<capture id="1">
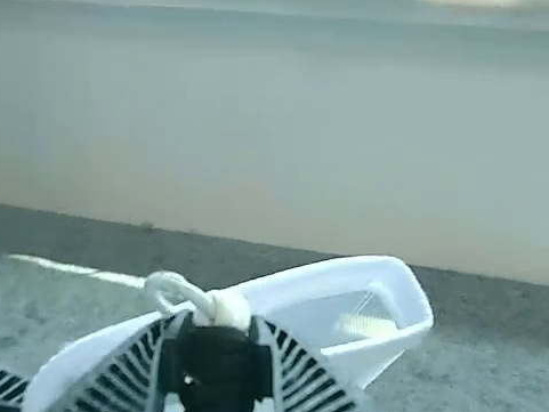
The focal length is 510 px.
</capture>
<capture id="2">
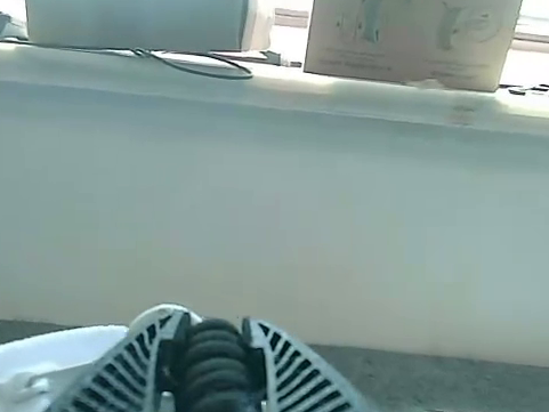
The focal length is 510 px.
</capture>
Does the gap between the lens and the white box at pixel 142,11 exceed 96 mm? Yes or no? Yes
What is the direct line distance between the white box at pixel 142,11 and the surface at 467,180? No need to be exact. About 280 mm
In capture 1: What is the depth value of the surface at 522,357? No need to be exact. About 419 mm
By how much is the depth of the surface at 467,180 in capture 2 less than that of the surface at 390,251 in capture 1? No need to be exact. 145 mm
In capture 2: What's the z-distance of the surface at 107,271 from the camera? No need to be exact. About 447 mm
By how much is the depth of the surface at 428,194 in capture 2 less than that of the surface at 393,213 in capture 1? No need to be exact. 119 mm
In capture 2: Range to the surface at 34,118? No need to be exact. About 390 mm
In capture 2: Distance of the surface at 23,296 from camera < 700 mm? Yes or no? Yes
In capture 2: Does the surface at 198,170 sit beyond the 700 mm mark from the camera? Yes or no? No
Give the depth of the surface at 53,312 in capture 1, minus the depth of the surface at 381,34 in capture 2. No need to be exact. 231 mm
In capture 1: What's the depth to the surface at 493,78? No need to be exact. About 439 mm
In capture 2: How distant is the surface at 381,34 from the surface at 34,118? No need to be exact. About 286 mm
